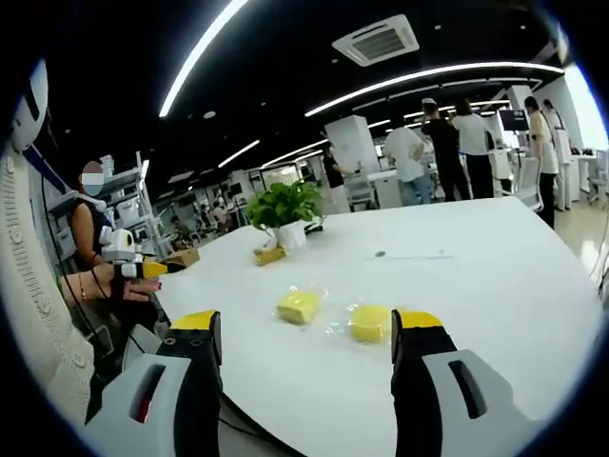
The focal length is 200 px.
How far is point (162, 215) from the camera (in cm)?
488.0
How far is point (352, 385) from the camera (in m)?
0.237
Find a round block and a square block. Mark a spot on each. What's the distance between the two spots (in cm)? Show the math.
Round block: at (369, 323), depth ≈ 32.3 cm
Square block: at (300, 306), depth ≈ 43.9 cm
Gap across the image ≈ 13.0 cm
Depth gap = 43.9 - 32.3 = 11.6 cm
Distance = √(gap across the image² + depth gap²) = √(13.0² + 11.6²) = 17.4 cm
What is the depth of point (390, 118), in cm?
524.4
